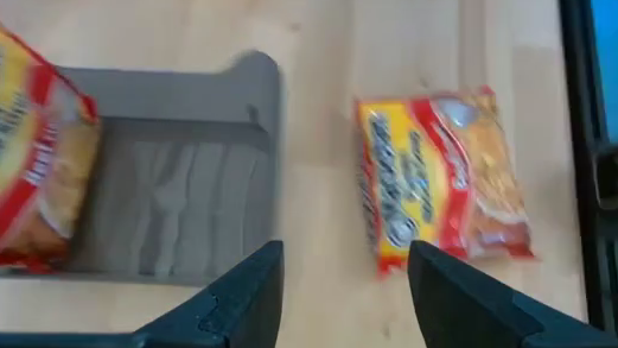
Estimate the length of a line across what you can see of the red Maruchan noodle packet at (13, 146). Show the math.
Physical size ≈ 13.2 cm
Endpoints: (13, 35), (13, 264)
Size in the image = 264 − 35 = 229 px
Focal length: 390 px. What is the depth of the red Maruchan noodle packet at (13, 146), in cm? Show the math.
Depth = focal length × physical size / size in the image = 390 × 13.2 / 229 = 22.5 cm
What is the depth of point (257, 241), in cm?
27.6
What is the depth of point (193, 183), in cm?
28.7
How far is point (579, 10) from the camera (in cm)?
34.7
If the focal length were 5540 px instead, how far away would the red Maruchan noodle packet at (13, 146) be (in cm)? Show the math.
Depth = focal length × physical size / size in the image = 5540 × 13.2 / 229 = 319.3 cm
